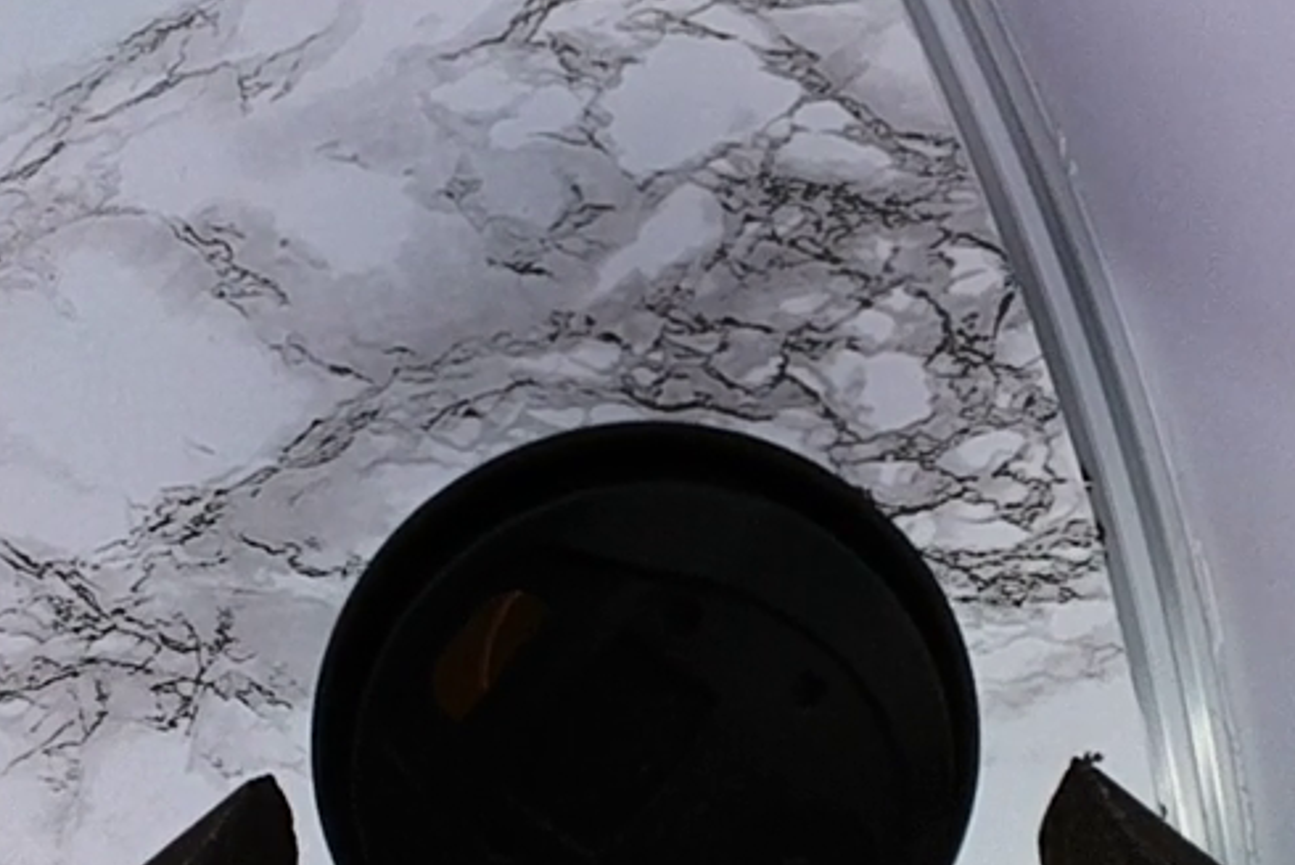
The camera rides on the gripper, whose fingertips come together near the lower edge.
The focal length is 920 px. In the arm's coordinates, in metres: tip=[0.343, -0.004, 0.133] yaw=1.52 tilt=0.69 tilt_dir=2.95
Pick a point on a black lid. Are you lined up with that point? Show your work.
Black lid: at (646, 718)
Where the gripper would land if it went straight down: (668, 832)
Gap right in the image ≈ -0.002 m
Gap up in the image ≈ 0.014 m
Image right, in the arm's axes = (cos(yaw), sin(yaw)) = (cos(1.52), sin(1.52)) = (0.051, 0.999)
Image up, in the arm's axes = (-sin(yaw), cos(yaw)) = (-0.999, 0.051)
Move = gap right × image right + gap up × image up = -0.002 × (0.051, 0.999) + 0.014 × (-0.999, 0.051) = (-0.014, -0.001) m
New position = tip + move = (0.343, -0.004) + (-0.014, -0.001) = (0.329, -0.005) m
Distance to move = √((-0.014)² + (-0.001)²) = 0.014 m
Lined up (within 0.02 m)? 0.014 < 0.02, so yes
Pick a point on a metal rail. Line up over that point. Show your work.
Metal rail: at (1042, 257)
Where the gripper would land if it went straight down: (668, 832)
Gap right in the image ≈ 0.135 m
Gap up in the image ≈ 0.126 m
Image right, in the arm's axes = (cos(yaw), sin(yaw)) = (cos(1.52), sin(1.52)) = (0.051, 0.999)
Image up, in the arm's axes = (-sin(yaw), cos(yaw)) = (-0.999, 0.051)
Move = gap right × image right + gap up × image up = 0.135 × (0.051, 0.999) + 0.126 × (-0.999, 0.051) = (-0.119, 0.141) m
New position = tip + move = (0.343, -0.004) + (-0.119, 0.141) = (0.224, 0.137) m
Distance to move = √((-0.119)² + 0.141²) = 0.185 m
Lined up already (within 0.02 m)? 0.185 ≥ 0.02, so no
